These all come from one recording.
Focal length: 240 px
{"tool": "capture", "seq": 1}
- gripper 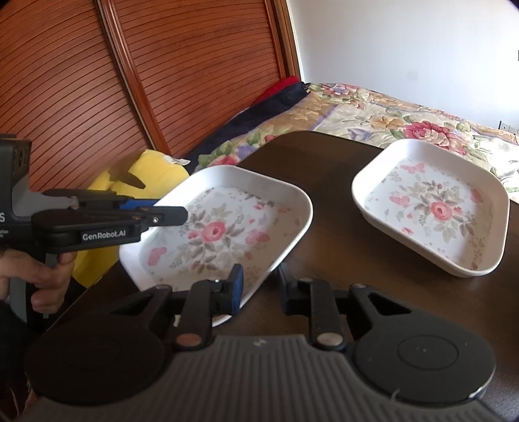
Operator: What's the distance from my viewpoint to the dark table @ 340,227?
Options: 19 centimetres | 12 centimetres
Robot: 19 centimetres
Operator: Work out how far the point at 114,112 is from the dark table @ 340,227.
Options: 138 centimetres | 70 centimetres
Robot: 70 centimetres
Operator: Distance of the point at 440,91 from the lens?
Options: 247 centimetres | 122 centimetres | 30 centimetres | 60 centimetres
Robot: 122 centimetres
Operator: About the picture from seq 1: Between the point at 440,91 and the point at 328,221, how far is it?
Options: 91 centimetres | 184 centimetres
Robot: 184 centimetres
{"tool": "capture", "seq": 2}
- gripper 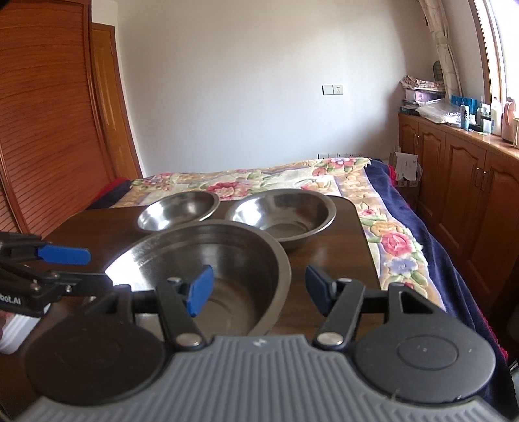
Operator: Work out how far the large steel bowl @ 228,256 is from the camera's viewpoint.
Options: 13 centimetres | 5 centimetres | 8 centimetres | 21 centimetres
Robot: 21 centimetres
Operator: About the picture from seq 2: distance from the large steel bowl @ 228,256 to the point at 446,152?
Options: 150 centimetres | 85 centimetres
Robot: 150 centimetres
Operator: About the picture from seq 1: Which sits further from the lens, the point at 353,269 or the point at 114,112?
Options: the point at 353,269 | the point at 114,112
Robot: the point at 114,112
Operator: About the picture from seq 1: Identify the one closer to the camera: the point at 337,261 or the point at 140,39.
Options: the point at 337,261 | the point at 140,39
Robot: the point at 337,261
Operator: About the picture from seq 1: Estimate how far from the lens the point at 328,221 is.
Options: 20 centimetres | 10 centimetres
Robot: 20 centimetres
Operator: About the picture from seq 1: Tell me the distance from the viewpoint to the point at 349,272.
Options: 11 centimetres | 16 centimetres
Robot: 16 centimetres
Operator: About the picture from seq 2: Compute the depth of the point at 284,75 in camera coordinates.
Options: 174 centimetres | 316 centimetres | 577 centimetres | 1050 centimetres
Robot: 174 centimetres
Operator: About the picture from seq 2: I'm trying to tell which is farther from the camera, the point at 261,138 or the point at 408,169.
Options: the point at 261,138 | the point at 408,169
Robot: the point at 261,138
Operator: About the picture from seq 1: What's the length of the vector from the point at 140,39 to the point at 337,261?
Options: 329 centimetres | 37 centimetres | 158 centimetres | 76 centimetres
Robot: 76 centimetres
